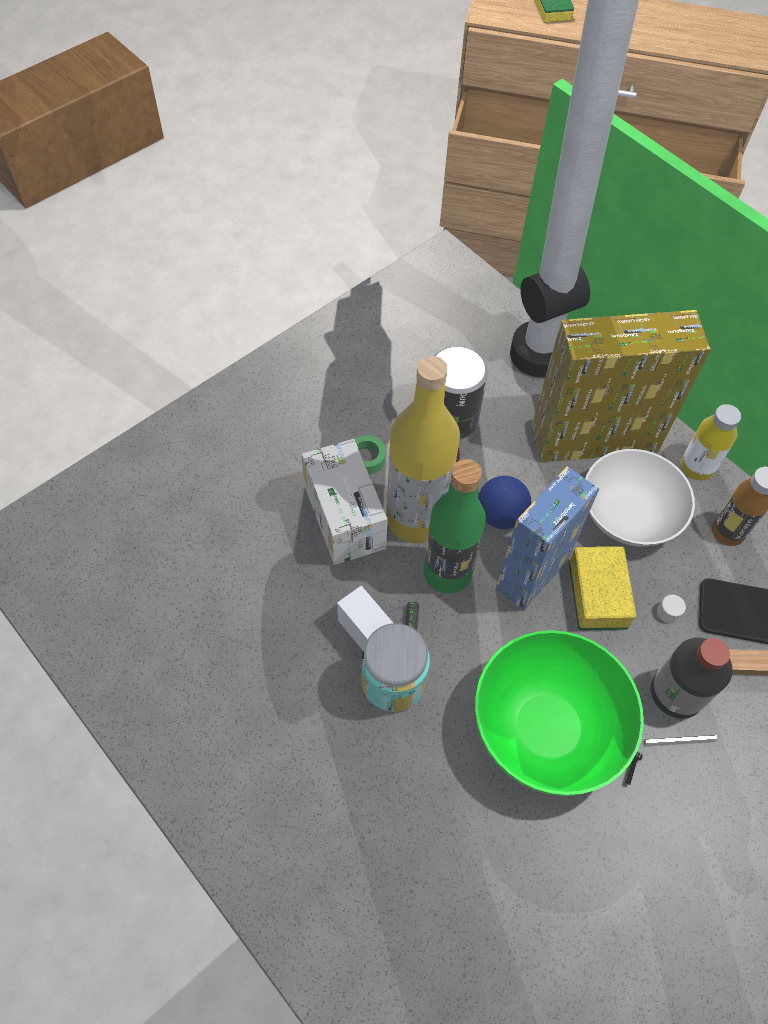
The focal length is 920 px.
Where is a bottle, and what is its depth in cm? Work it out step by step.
Position in the image: (455, 531)
Edges: (430, 520), (482, 531)
Size in the image = √((482 − 430)² + (531 − 520)²) = 53 px
Physical size ≈ 5.7 cm
Depth = focal length × physical size / size in the image = 920 × 5.7 / 53 = 98.9 cm
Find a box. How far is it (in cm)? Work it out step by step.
Position in the image: (344, 501)
Edges: (325, 447), (365, 554)
Size in the image = √((365 − 325)² + (554 − 447)²) = 114 px
Physical size ≈ 14.0 cm
Depth = focal length × physical size / size in the image = 920 × 14.0 / 114 = 113.0 cm
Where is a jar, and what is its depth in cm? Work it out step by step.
Position in the image: (394, 667)
Edges: (361, 667), (428, 667)
Size in the image = 428 − 361 = 67 px
Physical size ≈ 7.2 cm
Depth = focal length × physical size / size in the image = 920 × 7.2 / 67 = 98.9 cm
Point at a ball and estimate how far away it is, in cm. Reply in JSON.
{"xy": [504, 501], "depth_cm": 111.4}
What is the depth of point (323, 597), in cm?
111.5
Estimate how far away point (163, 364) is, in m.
2.301
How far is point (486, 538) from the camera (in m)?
1.160
